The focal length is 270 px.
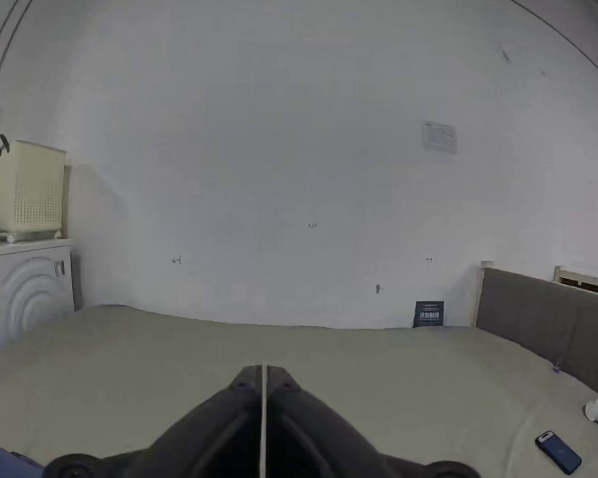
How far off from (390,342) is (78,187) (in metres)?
1.783

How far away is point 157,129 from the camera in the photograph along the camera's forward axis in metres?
1.186

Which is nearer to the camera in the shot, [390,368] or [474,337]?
[390,368]

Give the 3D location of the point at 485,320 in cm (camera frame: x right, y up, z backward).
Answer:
(95.3, -38.5, -112.7)

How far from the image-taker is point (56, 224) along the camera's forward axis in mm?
1040

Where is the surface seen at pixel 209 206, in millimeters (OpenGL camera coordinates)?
(-417, 157, -1214)

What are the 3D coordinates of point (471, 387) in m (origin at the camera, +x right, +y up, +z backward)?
(0.541, -0.431, -0.635)

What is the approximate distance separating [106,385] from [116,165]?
3.739 ft

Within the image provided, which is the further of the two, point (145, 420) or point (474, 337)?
point (474, 337)

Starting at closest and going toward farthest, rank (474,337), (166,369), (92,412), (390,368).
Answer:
(92,412)
(166,369)
(390,368)
(474,337)

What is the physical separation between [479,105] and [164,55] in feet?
6.037

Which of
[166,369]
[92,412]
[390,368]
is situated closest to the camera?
[92,412]

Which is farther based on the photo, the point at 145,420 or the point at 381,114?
the point at 381,114

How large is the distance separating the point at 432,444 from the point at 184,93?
1670 mm

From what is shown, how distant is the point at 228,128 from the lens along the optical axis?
3.962ft

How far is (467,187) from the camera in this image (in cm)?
128.4

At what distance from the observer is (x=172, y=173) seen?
1199mm

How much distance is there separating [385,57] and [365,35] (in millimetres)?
172

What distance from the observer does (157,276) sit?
1.206 meters

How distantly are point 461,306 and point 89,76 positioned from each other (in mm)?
2599

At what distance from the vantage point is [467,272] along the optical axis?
1294mm

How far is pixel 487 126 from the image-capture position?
1285mm

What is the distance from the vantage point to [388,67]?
1.243m
